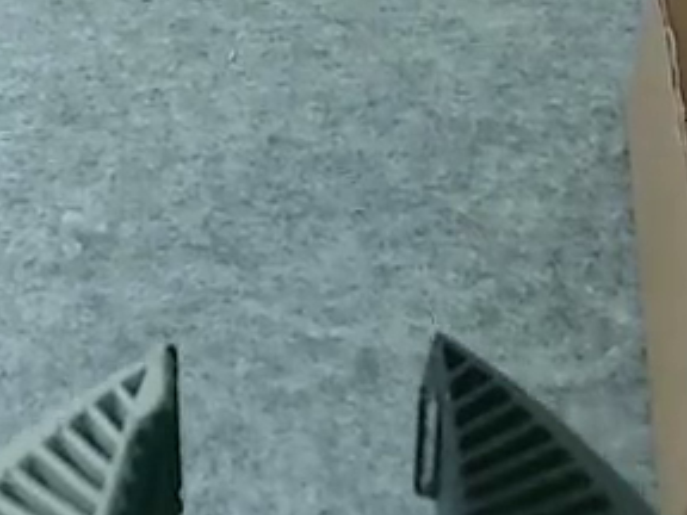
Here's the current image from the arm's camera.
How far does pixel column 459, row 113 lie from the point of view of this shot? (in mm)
The camera is 325 mm from pixel column 459, row 113.

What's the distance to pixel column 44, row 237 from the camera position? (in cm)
Estimated at 28.8 cm.

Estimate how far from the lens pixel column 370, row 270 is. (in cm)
Around 28.1 cm.

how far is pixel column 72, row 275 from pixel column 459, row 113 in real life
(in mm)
Straight line: 125 mm.

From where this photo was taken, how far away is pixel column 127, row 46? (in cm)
About 34.8 cm.

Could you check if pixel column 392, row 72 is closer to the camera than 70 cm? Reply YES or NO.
YES

